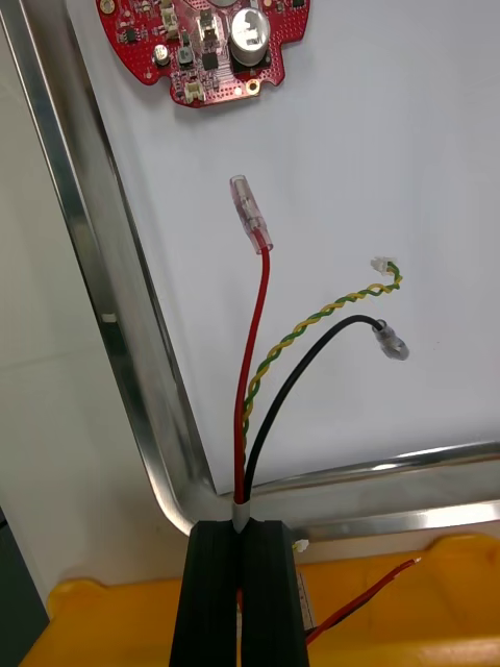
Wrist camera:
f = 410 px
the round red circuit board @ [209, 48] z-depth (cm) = 17.6
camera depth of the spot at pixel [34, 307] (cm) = 22.8
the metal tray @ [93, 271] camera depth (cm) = 18.6
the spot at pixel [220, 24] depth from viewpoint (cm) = 17.5
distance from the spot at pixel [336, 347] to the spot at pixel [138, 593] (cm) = 20.2
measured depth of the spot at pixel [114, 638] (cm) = 22.4
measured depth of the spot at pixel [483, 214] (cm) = 18.9
